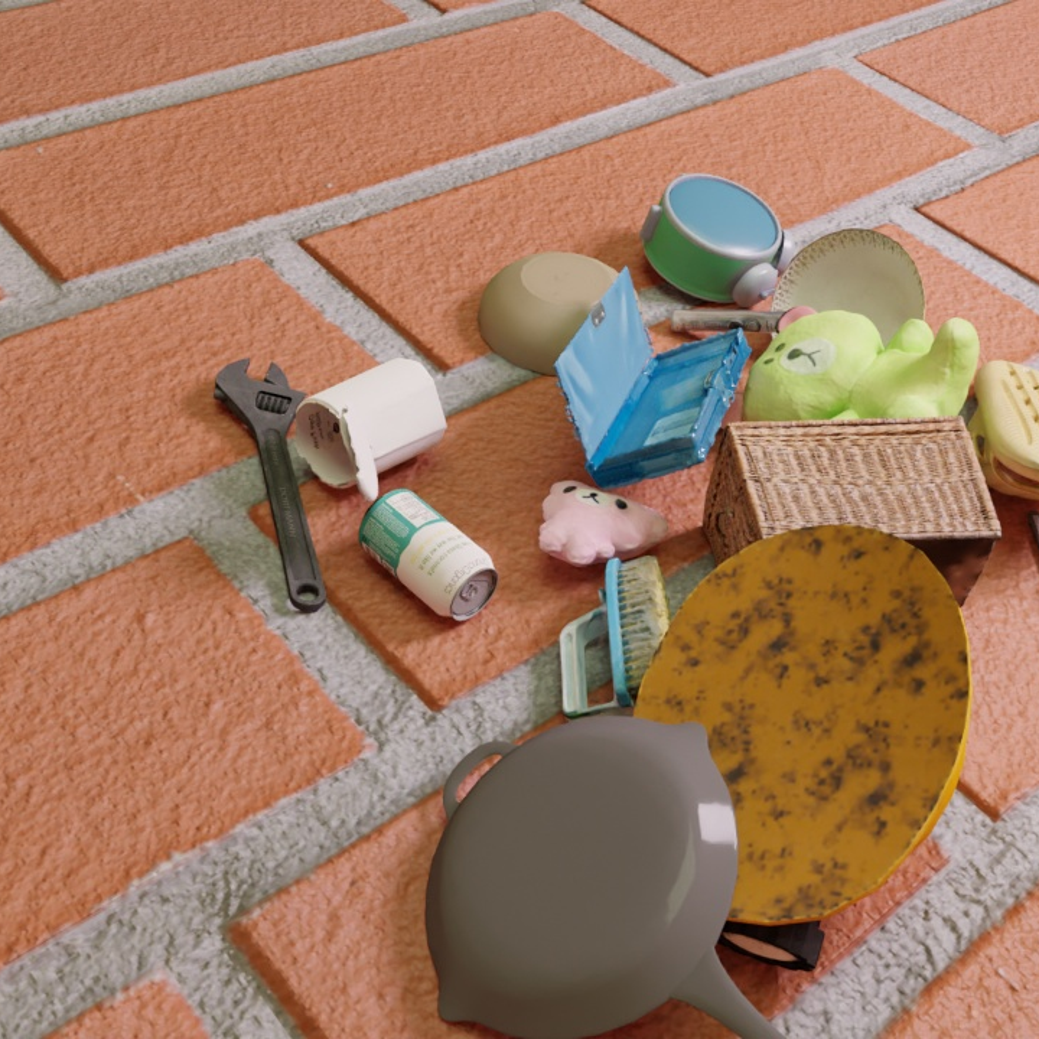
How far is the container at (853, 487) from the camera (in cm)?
97.5
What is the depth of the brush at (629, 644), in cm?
91.3
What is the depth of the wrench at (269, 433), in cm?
101.2
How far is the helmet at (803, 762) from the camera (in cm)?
80.8
